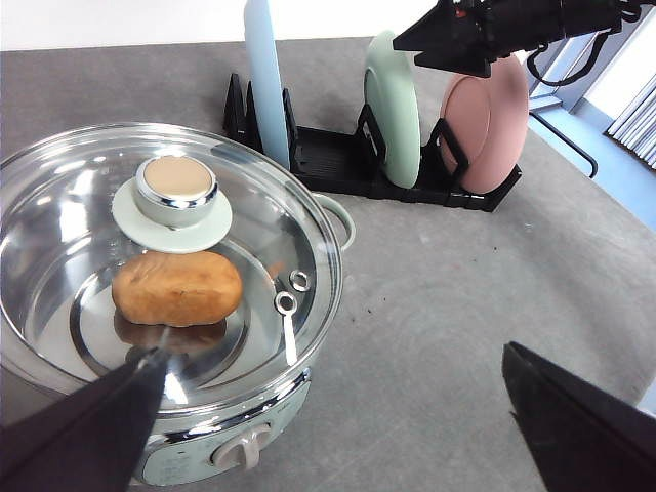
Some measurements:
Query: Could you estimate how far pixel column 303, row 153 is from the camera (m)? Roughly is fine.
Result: 0.65
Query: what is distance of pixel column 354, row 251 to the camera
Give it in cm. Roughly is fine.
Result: 57
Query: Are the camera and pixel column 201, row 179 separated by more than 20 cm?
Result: Yes
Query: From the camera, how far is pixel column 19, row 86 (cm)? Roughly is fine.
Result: 56
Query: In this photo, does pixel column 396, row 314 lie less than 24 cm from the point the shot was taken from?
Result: No
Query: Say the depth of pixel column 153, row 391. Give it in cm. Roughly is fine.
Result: 10
